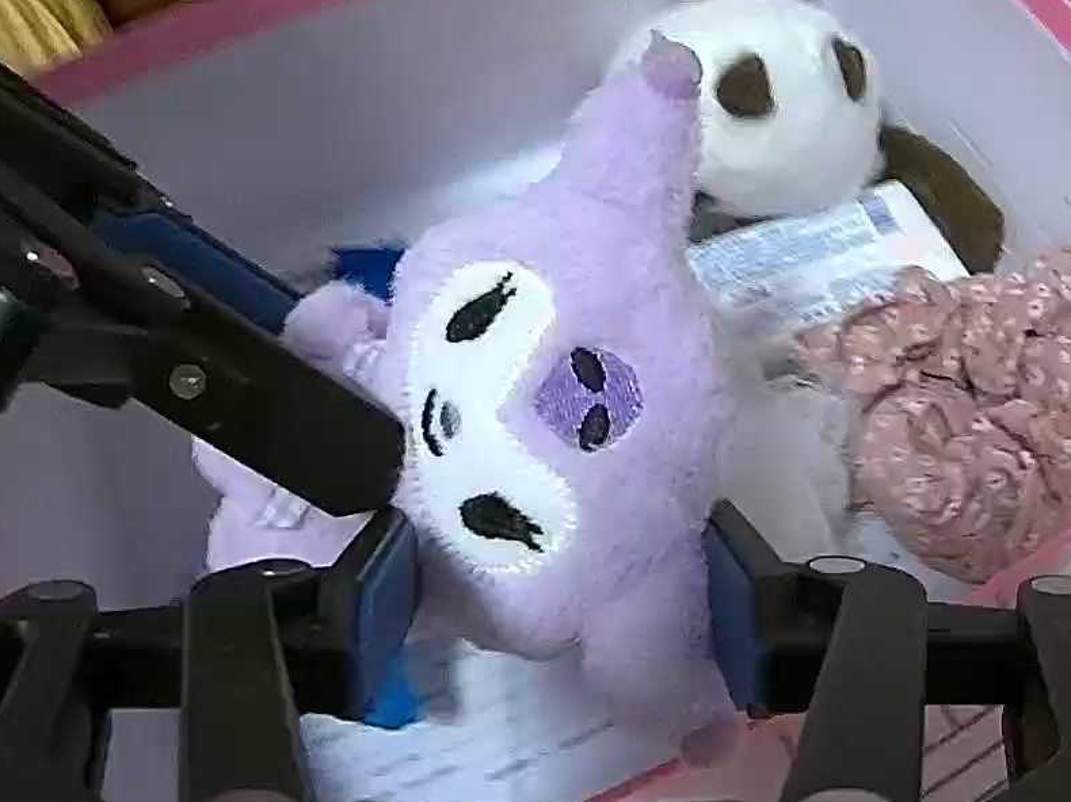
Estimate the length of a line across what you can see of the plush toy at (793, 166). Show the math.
True size ≈ 6.0 cm
Endpoints: (723, 225), (882, 94)
Size in the image = sqrt((882 - 723)^2 + (225 - 94)^2) = 206 px
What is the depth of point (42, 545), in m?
0.185
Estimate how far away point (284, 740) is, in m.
0.072
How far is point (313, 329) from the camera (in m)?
0.165
